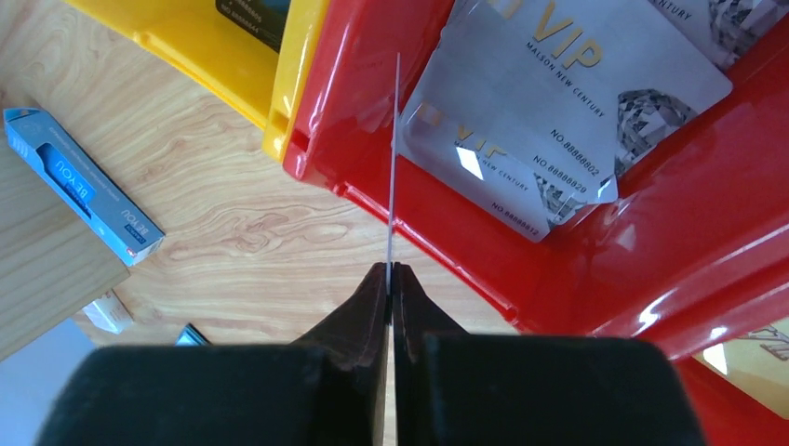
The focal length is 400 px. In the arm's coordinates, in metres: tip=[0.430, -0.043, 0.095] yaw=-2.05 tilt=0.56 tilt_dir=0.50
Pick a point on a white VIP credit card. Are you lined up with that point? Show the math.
White VIP credit card: at (724, 25)
Where the gripper would land: (420, 215)
Error right in the image ≈ 0.087 m
Error up in the image ≈ 0.079 m
Image right, in the arm's axes = (cos(yaw), sin(yaw)) = (cos(-2.05), sin(-2.05)) = (-0.461, -0.887)
Image up, in the arm's axes = (-sin(yaw), cos(yaw)) = (0.887, -0.461)
Move = error right × image right + error up × image up = 0.087 × (-0.461, -0.887) + 0.079 × (0.887, -0.461) = (0.030, -0.114) m
Target = tip + move = (0.430, -0.043) + (0.030, -0.114) = (0.460, -0.157) m
Distance to move = √(0.030² + (-0.114)²) = 0.118 m
Lined up (within 0.02 m)? 0.118 ≥ 0.02, so no
